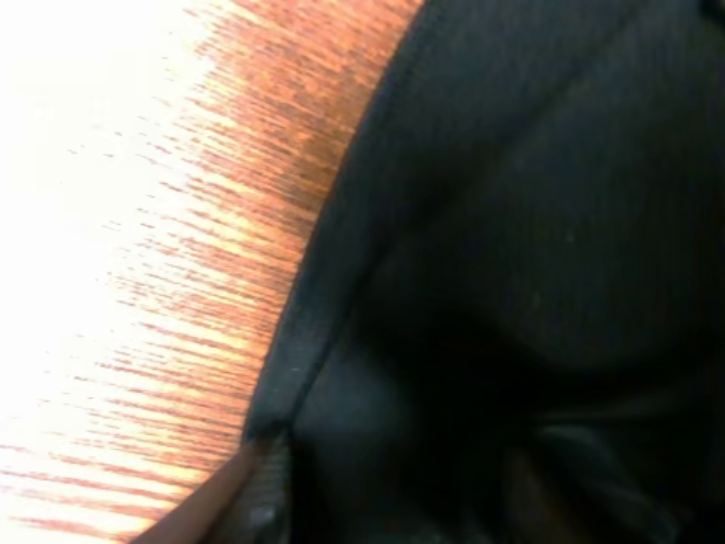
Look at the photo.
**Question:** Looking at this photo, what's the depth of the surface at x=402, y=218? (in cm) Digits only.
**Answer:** 8.1

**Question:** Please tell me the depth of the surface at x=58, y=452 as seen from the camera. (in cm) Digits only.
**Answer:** 9.4

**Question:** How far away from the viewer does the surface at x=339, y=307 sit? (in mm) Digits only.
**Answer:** 87

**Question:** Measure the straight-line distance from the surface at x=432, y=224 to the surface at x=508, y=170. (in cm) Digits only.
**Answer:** 1.5

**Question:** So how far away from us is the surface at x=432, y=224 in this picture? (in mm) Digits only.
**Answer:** 82

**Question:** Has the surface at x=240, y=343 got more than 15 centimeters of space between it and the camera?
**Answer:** nope

